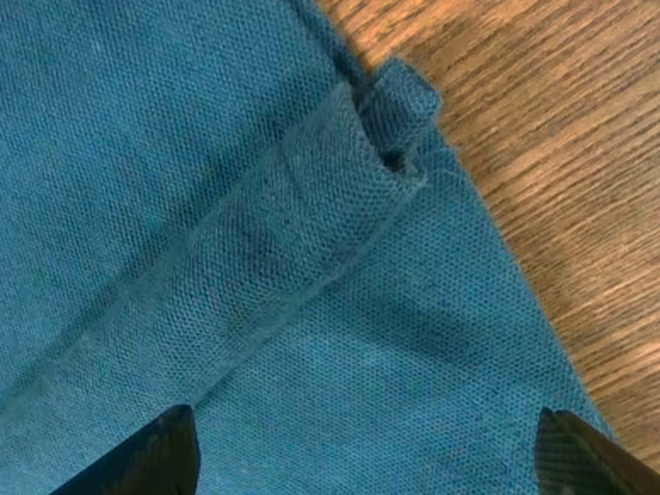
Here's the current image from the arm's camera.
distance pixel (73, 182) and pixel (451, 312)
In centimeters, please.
My estimate is 9.3 cm.
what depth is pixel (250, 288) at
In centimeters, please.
The depth is 12.0 cm.
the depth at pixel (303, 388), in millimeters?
It's roughly 134 mm from the lens.
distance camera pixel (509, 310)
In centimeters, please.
I'd estimate 11.7 cm.
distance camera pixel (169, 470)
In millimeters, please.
Its depth is about 84 mm.
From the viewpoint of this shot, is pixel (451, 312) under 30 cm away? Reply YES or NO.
YES
